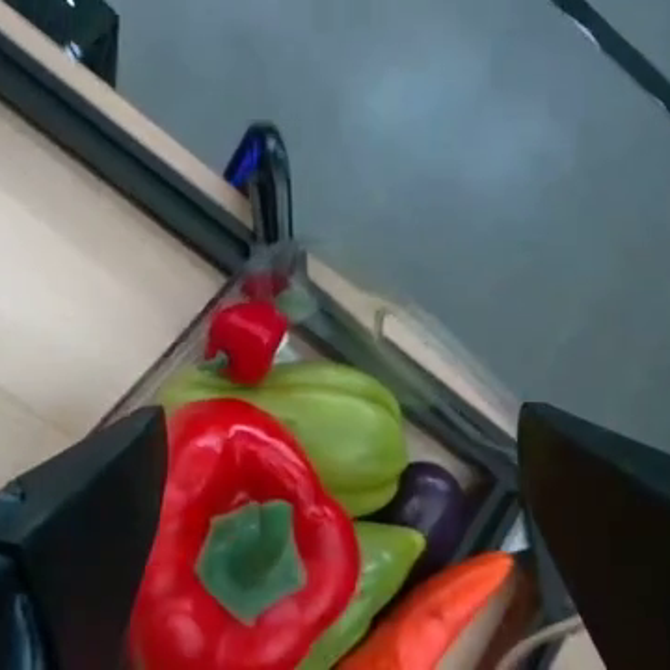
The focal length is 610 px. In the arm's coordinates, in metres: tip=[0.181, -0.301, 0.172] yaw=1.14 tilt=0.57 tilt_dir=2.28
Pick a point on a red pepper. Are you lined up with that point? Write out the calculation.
Red pepper: at (237, 527)
Going straight down, the gripper lands at: (252, 439)
Offset right in the picture ≈ -0.006 m
Offset up in the picture ≈ -0.024 m
Picture right, in the arm's axes = (cos(yaw), sin(yaw)) = (cos(1.14), sin(1.14)) = (0.418, 0.909)
Picture up, in the arm's axes = (-sin(yaw), cos(yaw)) = (-0.909, 0.418)
Move = offset right × picture right + offset up × picture up = -0.006 × (0.418, 0.909) + (-0.024) × (-0.909, 0.418) = (0.019, -0.015) m
Goal = tip + move = (0.181, -0.301) + (0.019, -0.015) = (0.200, -0.316) m
Distance to move = √(0.019² + (-0.015)²) = 0.024 m
Lined up (within 0.02 m)? 0.024 ≥ 0.02, so no
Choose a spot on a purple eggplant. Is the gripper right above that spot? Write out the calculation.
Purple eggplant: at (428, 501)
Going straight down, the gripper lands at: (252, 439)
Offset right in the picture ≈ 0.102 m
Offset up in the picture ≈ -0.029 m
Picture right, in the arm's axes = (cos(yaw), sin(yaw)) = (cos(1.14), sin(1.14)) = (0.418, 0.909)
Picture up, in the arm's axes = (-sin(yaw), cos(yaw)) = (-0.909, 0.418)
Move = offset right × picture right + offset up × picture up = 0.102 × (0.418, 0.909) + (-0.029) × (-0.909, 0.418) = (0.069, 0.081) m
Goal = tip + move = (0.181, -0.301) + (0.069, 0.081) = (0.250, -0.220) m
Distance to move = √(0.069² + 0.081²) = 0.106 m
Lined up (within 0.02 m)? 0.106 ≥ 0.02, so no
